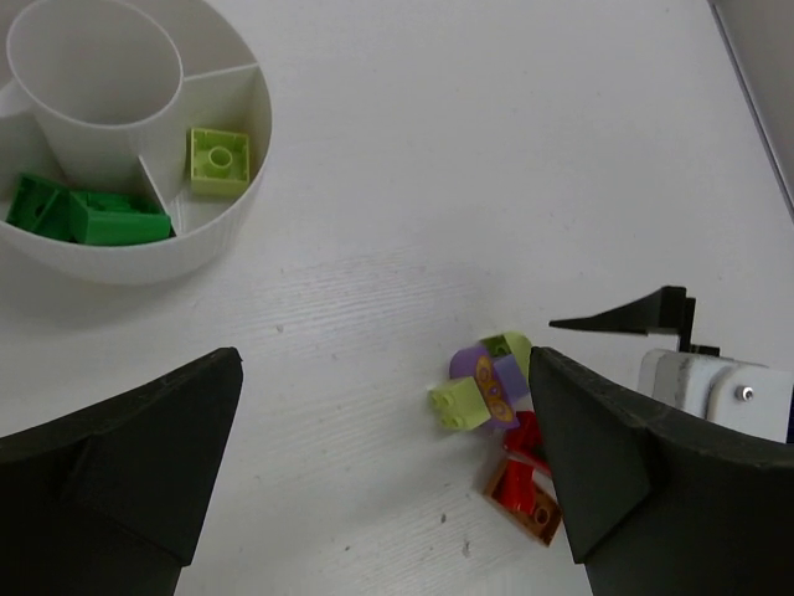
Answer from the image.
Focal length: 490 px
how much do we shift the wrist sideways to center the fingers on the white divided dish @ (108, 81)
Measure in cm. Format: JSON Count right as positive. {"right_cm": -14.2}
How far from the camera would you say the white divided dish is (cm)? Format: JSON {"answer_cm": 24.4}
